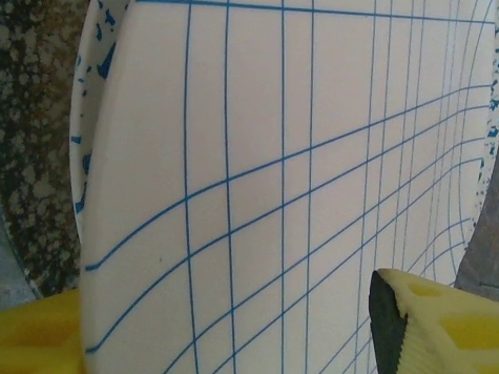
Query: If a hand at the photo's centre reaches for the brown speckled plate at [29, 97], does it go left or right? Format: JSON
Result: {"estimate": "left"}
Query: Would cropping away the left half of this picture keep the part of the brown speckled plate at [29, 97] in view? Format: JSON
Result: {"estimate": "no"}
